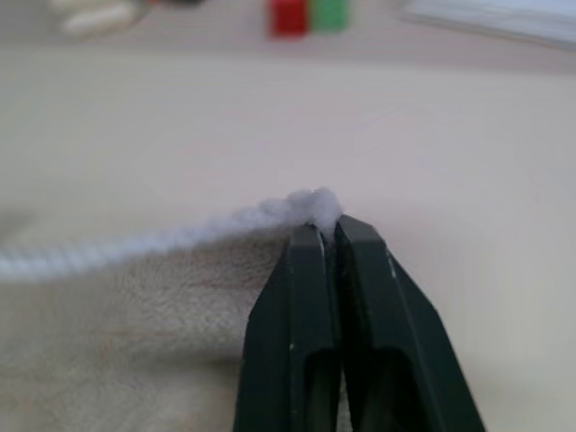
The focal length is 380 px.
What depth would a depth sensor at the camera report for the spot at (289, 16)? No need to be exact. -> Approximately 39 centimeters
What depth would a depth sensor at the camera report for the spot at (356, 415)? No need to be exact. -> Approximately 6 centimeters
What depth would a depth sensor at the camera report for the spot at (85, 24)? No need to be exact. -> Approximately 45 centimeters
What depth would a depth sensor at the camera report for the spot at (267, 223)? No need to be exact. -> Approximately 9 centimeters
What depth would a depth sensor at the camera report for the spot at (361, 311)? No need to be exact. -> Approximately 6 centimeters
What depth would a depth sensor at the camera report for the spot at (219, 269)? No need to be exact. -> Approximately 10 centimeters
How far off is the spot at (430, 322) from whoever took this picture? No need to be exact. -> Approximately 6 centimeters
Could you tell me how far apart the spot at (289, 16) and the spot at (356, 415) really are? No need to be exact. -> Approximately 40 centimeters
